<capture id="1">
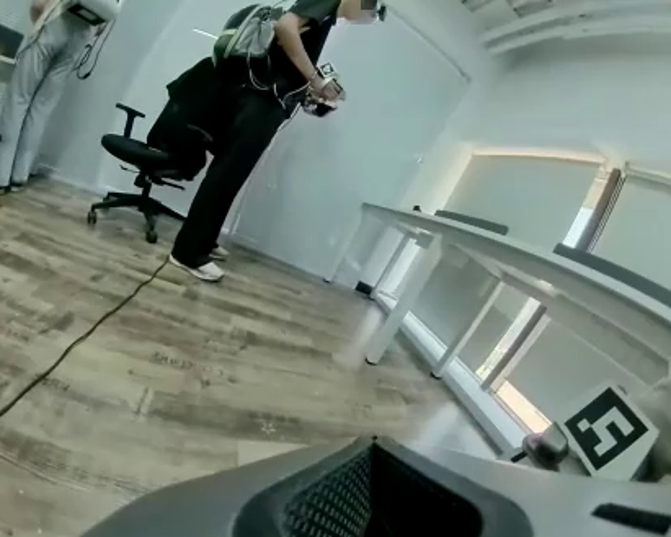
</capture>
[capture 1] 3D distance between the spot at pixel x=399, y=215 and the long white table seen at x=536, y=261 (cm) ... 86.1
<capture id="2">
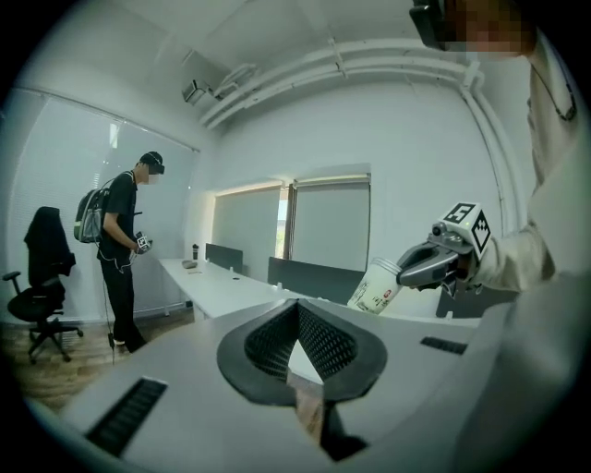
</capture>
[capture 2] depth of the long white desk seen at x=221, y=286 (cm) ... 91.3
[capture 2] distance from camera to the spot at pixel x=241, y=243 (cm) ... 156.0
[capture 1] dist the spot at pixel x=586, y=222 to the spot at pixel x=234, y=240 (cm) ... 237.2
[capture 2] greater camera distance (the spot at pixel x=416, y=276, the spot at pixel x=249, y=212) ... spot at pixel x=249, y=212
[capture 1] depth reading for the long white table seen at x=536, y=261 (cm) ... 52.2
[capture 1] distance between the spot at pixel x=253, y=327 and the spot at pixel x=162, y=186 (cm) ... 142.0
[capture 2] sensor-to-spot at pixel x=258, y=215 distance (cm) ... 147.3
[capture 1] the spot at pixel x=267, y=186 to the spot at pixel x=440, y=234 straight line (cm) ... 141.6
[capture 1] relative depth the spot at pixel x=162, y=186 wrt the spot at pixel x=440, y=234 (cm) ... 67.6
